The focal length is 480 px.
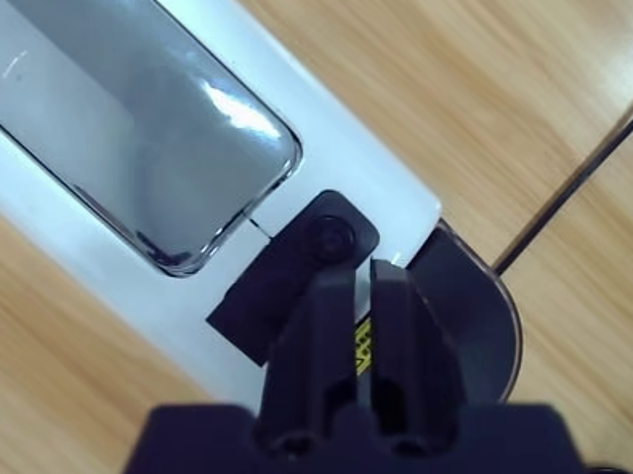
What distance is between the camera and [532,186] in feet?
1.154

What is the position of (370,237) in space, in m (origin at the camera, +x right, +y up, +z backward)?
(0.014, 0.000, -0.125)

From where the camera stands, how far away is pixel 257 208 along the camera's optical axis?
0.407 feet

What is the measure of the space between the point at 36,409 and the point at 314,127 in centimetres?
30.7

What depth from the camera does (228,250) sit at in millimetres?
123

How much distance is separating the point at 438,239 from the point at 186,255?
0.094 metres

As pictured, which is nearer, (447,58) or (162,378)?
(162,378)

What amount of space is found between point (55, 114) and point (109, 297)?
47 millimetres

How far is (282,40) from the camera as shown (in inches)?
14.01

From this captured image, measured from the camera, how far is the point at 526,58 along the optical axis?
0.361 metres

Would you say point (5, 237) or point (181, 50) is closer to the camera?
point (181, 50)

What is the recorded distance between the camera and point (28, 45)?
12.9 centimetres

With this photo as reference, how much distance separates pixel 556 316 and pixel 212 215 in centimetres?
30.9

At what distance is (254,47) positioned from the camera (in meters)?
0.135

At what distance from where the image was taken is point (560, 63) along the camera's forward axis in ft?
1.187

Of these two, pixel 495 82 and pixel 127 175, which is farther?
pixel 495 82

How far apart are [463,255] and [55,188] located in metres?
0.132

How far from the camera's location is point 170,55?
0.130 meters

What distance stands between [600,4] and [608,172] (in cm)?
12.8

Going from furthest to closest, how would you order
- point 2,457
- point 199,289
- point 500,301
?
point 2,457, point 500,301, point 199,289

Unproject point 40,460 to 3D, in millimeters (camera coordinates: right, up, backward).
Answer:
(-187, -151, -320)

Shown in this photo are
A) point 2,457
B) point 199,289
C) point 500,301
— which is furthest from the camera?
point 2,457

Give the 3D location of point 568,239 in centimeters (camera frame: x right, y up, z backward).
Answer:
(19.0, -0.1, -34.9)
